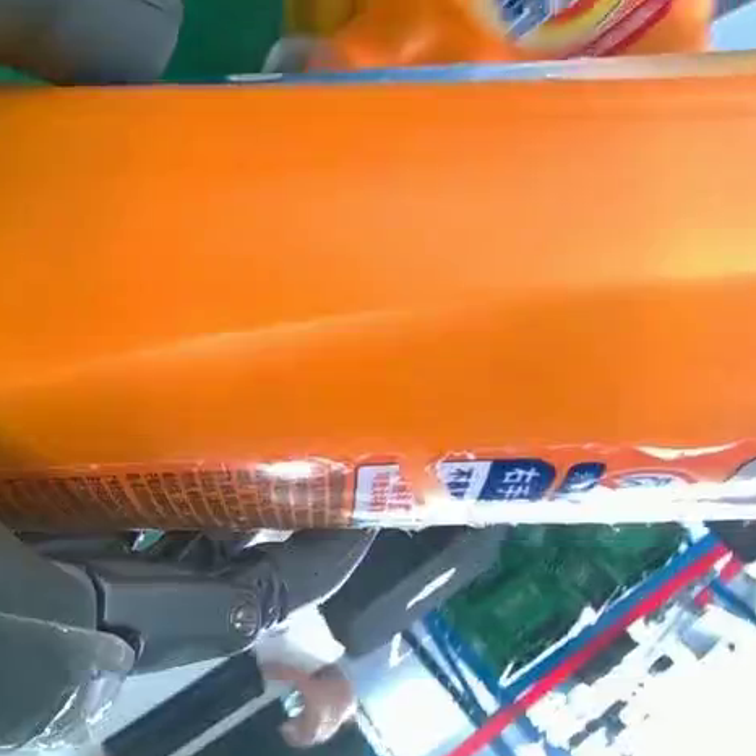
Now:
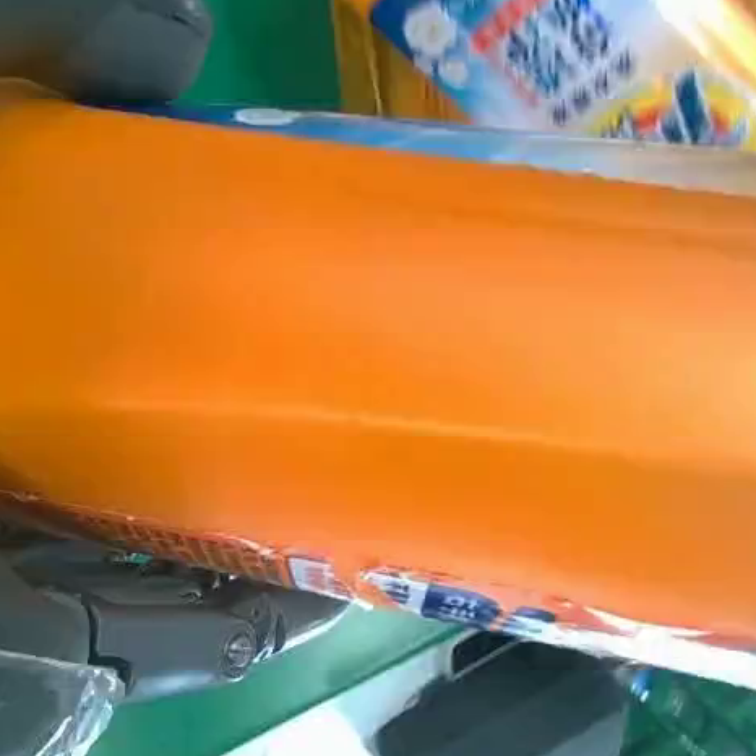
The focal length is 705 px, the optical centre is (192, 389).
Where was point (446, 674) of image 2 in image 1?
hidden
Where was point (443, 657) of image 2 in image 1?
hidden
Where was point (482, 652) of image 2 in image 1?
hidden
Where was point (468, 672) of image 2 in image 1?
hidden
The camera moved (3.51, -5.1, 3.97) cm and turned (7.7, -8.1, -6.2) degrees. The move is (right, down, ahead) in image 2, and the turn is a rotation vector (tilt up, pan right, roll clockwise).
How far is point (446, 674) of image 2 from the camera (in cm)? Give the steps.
Match in image 1: hidden, so can't triangulate
Depth: about 78.3 cm
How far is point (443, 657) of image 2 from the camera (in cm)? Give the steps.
Match in image 1: hidden, so can't triangulate
Depth: about 75.1 cm
